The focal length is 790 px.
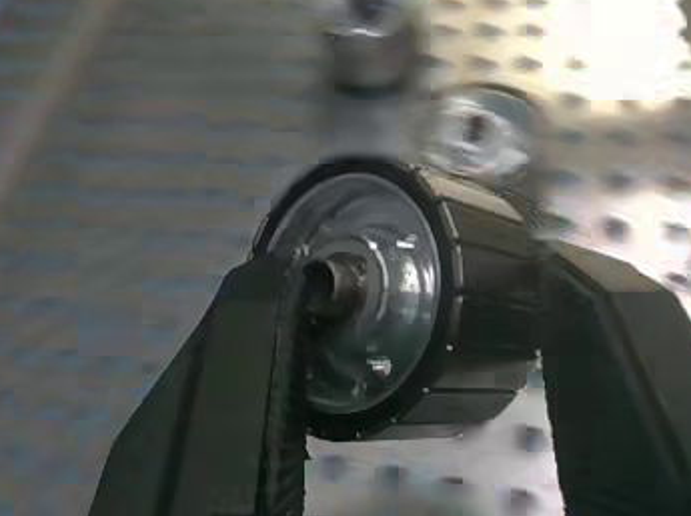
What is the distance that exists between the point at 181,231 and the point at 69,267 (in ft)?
0.135

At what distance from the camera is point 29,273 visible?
26.8cm

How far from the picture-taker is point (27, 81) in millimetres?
314

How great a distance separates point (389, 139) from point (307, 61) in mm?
52

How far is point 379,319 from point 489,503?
0.112 meters

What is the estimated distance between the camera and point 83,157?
0.955ft

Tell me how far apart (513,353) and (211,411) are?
4.5cm

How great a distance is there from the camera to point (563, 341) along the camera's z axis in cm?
8.5

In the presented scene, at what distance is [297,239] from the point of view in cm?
10.6

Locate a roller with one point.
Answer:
(397, 301)

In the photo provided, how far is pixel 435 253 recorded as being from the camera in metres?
0.094

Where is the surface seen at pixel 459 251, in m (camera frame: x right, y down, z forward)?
(0.013, -0.001, 0.092)

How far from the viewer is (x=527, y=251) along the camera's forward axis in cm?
10.3

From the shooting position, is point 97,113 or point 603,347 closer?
point 603,347

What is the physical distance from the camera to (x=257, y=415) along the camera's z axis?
0.067 meters

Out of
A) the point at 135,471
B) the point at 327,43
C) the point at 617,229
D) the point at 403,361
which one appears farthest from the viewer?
the point at 327,43

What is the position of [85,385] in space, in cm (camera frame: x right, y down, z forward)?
(-7.8, 3.8, 23.9)

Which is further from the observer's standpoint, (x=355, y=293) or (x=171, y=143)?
(x=171, y=143)
